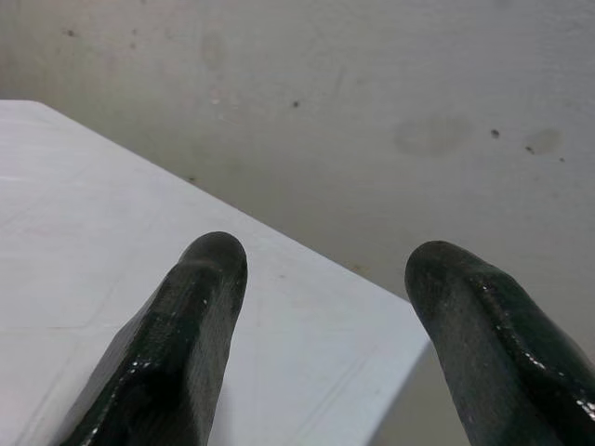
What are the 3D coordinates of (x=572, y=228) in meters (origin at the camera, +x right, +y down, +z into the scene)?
(0.258, 0.005, 0.358)

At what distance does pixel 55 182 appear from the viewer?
411 millimetres

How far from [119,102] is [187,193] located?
495mm

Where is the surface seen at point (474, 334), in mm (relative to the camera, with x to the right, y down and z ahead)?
(33, 21, 71)

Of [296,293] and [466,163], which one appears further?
[466,163]

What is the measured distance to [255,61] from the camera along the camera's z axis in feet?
1.736

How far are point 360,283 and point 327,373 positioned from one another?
0.394ft

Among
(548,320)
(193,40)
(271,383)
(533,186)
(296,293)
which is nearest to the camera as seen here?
(548,320)

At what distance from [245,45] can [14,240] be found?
1.258 feet

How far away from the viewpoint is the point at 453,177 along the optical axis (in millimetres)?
407

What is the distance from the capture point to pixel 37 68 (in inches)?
35.18

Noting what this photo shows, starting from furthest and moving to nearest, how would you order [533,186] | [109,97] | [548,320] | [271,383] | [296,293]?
1. [109,97]
2. [533,186]
3. [296,293]
4. [271,383]
5. [548,320]

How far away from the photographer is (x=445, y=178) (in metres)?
0.411

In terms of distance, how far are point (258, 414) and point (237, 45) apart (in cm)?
49.9

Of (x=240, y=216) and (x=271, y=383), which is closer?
(x=271, y=383)

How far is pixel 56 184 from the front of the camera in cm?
40.7

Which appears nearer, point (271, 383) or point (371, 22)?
point (271, 383)

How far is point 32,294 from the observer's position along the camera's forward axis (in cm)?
24.9

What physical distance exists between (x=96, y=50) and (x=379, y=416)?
2.977 feet

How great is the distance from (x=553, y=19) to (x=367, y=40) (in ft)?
0.573

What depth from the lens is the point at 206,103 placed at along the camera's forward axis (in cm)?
62.1

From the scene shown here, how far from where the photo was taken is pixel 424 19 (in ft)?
1.257

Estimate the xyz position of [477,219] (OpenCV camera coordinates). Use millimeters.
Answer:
(189, -3, 405)
